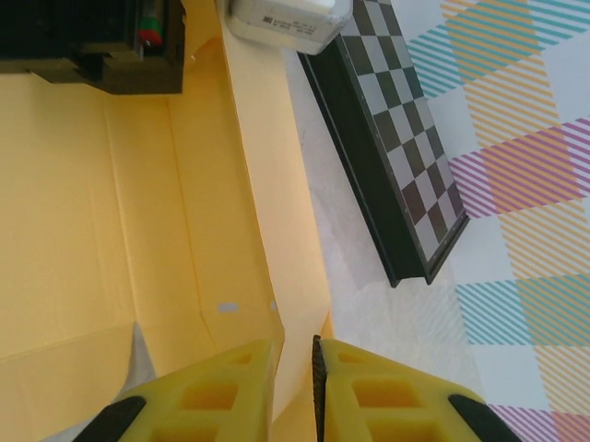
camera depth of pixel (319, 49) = 13.5 centimeters
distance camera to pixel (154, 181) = 21.3 centimeters
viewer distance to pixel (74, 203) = 18.2 centimeters
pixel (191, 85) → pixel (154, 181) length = 6.1 centimeters
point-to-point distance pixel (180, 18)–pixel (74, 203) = 10.8 centimeters
